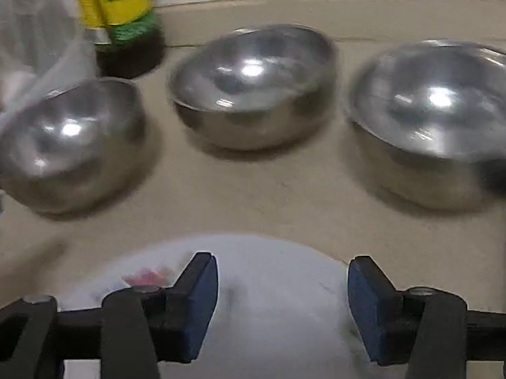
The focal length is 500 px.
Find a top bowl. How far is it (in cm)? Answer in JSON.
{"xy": [251, 88], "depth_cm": 33.6}
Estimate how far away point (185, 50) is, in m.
0.460
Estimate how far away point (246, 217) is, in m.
0.270
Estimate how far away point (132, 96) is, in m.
0.306
